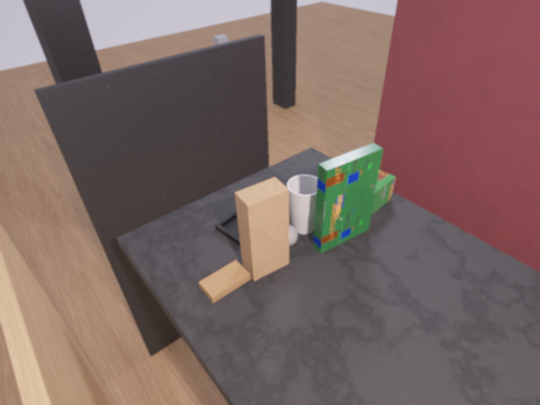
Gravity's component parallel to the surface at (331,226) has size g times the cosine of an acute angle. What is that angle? 0 deg.
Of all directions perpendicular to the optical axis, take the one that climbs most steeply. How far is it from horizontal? 51 deg.
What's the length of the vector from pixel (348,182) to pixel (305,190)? 0.13 metres.
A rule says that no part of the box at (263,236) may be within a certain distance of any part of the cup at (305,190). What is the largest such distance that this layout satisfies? 0.06 metres.
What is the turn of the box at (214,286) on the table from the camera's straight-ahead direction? 52 deg.
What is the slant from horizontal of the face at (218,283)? 0 deg.
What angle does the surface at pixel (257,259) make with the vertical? 0 deg.
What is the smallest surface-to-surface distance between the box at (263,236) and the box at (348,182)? 0.07 metres.
